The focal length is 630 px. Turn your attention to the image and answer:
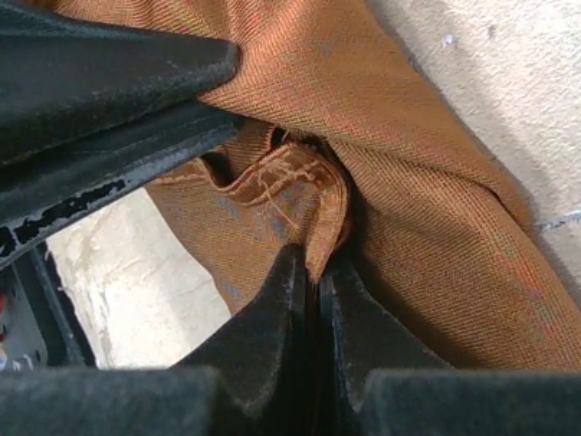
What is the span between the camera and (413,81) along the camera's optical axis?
0.118m

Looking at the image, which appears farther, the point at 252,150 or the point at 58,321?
the point at 58,321

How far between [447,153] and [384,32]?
3.7 centimetres

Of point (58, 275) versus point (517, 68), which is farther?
point (58, 275)

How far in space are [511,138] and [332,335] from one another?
0.169 ft

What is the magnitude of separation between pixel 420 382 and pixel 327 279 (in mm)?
85

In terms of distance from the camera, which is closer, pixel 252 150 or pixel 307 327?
pixel 307 327

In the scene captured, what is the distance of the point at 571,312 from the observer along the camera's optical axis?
0.344ft

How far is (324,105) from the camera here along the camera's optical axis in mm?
108

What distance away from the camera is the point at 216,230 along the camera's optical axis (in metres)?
0.155

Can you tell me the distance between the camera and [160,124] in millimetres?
99

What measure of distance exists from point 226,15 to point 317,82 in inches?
0.83

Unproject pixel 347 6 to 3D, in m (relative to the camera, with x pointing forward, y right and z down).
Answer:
(0.116, 0.011, -0.040)

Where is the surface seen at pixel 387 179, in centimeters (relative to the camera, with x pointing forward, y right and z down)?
(11.3, 1.8, -0.7)

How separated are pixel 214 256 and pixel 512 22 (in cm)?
9.1

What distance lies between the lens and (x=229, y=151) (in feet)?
0.414

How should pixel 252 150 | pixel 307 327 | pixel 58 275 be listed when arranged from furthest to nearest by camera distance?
pixel 58 275
pixel 252 150
pixel 307 327

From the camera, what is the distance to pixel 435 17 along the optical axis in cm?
12.2

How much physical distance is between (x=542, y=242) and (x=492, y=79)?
32mm

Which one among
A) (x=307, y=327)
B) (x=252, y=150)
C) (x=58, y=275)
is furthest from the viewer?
(x=58, y=275)

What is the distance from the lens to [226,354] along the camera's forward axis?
3.29 inches

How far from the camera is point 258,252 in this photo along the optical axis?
0.500 feet

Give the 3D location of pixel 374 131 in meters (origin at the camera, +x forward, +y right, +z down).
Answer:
(0.109, 0.015, -0.015)
